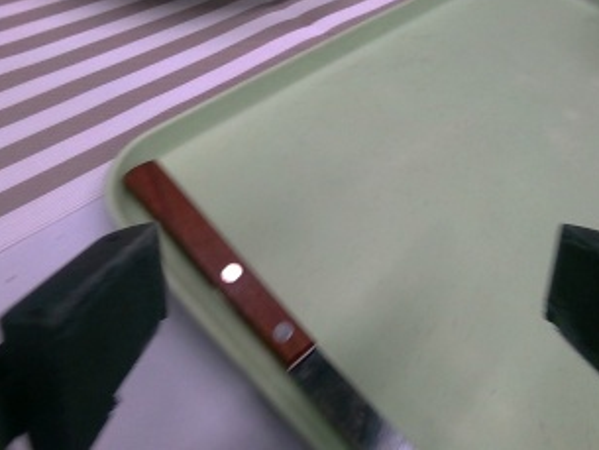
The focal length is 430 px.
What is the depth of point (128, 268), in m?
0.076
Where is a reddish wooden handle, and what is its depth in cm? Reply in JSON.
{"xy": [230, 274], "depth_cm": 15.7}
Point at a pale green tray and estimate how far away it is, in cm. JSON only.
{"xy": [513, 111], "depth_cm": 24.0}
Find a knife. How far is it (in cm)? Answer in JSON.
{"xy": [344, 407], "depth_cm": 13.7}
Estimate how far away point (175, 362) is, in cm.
14.2
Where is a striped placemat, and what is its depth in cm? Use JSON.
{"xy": [54, 63], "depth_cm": 21.5}
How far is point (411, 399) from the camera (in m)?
0.142
